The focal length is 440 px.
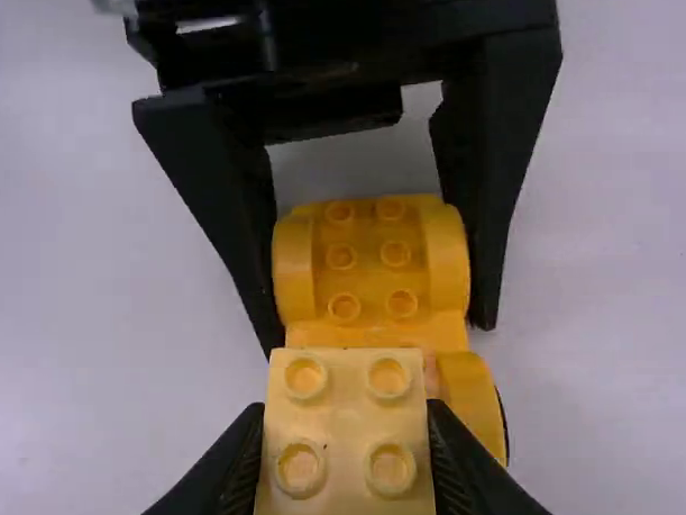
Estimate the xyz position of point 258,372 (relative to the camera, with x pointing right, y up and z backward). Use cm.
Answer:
(-2.7, -3.7, -14.3)

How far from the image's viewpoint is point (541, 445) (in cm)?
12.6

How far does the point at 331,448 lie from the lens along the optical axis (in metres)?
0.08

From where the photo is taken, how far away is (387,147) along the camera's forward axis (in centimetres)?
18.5

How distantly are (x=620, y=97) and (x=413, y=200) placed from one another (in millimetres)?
130

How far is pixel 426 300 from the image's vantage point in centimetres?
11.4

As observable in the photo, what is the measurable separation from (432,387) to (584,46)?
0.19m

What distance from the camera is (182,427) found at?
0.14 metres

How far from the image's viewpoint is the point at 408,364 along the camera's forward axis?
0.09 metres

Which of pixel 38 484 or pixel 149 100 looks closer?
pixel 149 100

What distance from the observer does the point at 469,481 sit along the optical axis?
0.197 ft

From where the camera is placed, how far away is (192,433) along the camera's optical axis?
13.5 cm

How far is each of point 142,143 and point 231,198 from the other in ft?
0.38

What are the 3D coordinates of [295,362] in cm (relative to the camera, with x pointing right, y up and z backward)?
(-1.0, -2.2, -9.1)

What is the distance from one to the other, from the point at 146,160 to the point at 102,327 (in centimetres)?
7.7

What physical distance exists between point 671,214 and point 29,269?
0.796ft

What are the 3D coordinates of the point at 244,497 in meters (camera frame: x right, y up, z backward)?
(-0.016, -0.039, -0.071)

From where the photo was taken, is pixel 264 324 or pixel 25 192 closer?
pixel 264 324

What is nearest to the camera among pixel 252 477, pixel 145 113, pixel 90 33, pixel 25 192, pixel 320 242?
pixel 252 477

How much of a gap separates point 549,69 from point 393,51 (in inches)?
1.37

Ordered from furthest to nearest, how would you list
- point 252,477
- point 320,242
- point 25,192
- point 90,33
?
point 90,33 > point 25,192 > point 320,242 > point 252,477

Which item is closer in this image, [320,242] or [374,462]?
[374,462]

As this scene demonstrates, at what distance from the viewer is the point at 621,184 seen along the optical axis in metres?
0.17
